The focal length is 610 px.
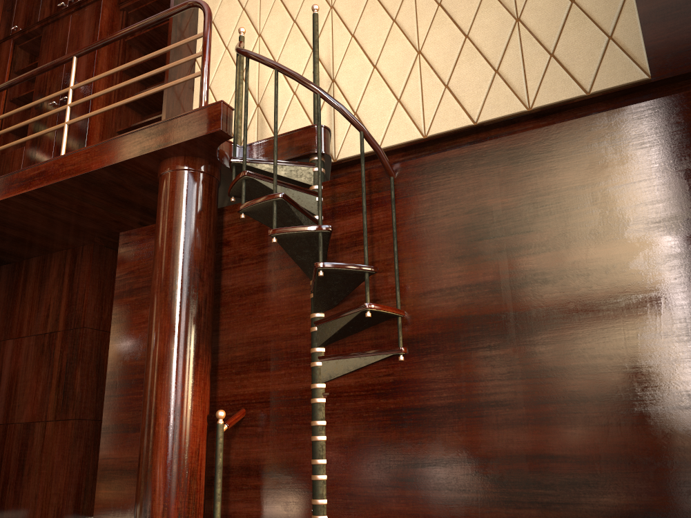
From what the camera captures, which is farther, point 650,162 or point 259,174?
point 259,174

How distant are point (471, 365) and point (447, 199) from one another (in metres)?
0.76

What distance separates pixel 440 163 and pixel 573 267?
0.79 metres

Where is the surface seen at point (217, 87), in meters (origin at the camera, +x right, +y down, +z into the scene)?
(-0.95, -1.27, 4.53)

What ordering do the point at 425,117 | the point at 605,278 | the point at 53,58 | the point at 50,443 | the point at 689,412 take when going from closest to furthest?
the point at 689,412 → the point at 605,278 → the point at 425,117 → the point at 50,443 → the point at 53,58

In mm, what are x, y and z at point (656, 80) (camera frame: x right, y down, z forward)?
(1565, -899, 3073)

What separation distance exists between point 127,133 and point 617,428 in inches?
106

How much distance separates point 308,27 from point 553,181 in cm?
240

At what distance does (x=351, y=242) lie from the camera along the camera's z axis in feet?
9.76

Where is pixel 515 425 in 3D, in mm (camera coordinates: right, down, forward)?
(666, 652, 2399)

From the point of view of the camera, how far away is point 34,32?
513 cm

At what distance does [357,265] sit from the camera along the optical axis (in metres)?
2.62

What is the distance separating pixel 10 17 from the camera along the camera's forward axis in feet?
17.3

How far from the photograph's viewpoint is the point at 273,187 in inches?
116

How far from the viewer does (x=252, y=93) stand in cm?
436

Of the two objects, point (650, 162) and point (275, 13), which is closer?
point (650, 162)

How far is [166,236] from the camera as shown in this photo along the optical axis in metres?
3.03

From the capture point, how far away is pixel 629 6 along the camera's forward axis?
3.21 metres

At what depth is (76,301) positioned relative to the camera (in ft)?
14.0

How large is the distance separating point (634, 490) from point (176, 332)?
201cm

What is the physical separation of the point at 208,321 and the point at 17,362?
2.25m

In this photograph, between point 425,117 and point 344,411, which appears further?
point 425,117

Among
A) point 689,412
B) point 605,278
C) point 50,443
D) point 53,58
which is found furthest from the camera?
point 53,58
